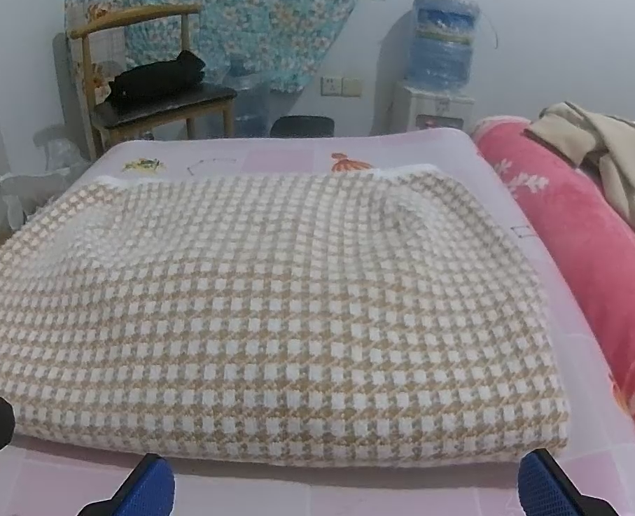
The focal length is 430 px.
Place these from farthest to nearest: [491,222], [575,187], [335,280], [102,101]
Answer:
[102,101] → [575,187] → [491,222] → [335,280]

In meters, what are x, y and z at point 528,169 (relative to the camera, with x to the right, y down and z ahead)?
(0.270, -0.127, 0.511)

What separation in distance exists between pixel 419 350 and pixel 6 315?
11.60 inches

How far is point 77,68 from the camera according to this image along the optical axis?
55.39 inches

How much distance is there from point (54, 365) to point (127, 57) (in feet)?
5.67

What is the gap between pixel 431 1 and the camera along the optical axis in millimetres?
1351

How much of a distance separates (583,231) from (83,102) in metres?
1.73

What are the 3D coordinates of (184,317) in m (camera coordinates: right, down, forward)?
(-0.076, 0.032, 0.236)

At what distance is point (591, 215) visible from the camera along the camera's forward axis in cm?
40.7

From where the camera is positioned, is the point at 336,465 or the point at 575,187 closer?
the point at 336,465

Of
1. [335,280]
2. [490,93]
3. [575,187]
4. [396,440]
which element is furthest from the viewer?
[490,93]

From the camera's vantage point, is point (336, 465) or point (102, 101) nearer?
point (336, 465)

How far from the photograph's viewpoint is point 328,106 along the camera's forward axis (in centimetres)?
177.6

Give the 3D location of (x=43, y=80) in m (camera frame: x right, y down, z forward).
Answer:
(-1.117, -0.784, 1.408)

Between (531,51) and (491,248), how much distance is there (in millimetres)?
1726

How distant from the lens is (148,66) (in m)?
1.14

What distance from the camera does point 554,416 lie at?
0.19 m

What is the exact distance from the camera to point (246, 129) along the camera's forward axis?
1645mm

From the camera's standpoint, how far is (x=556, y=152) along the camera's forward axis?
0.54 metres

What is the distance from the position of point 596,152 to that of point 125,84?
1.17 metres

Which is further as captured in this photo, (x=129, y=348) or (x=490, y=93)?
(x=490, y=93)

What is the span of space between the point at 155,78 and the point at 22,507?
1.21 metres

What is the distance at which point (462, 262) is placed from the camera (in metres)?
0.30
